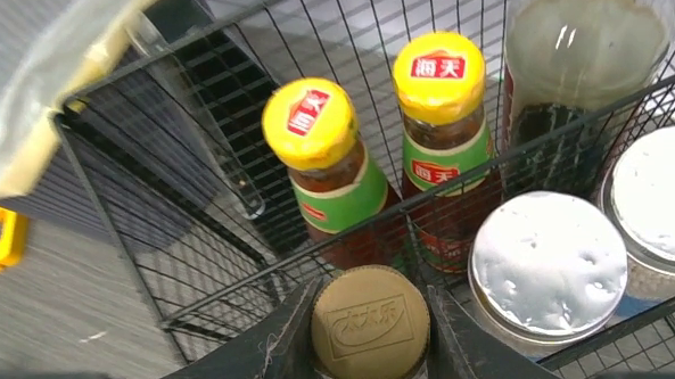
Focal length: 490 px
The side of the image the silver-lidded jar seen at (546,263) must move toward to reach the small tan cap seen at (369,320) is the left.
In the frame, the silver-lidded jar relative to the shiny lid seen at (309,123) is on the right.
Pushing the small tan cap seen at (369,320) to the silver-lidded jar moves it, in depth from the camera, farther
toward the small tan cap seen at (369,320), the camera-relative depth direction for the shiny lid: closer
The vertical direction in the picture that takes the silver-lidded jar to the shiny lid is up.
The vertical direction in the picture that takes the shiny lid to the small tan cap seen at (369,320) is down.
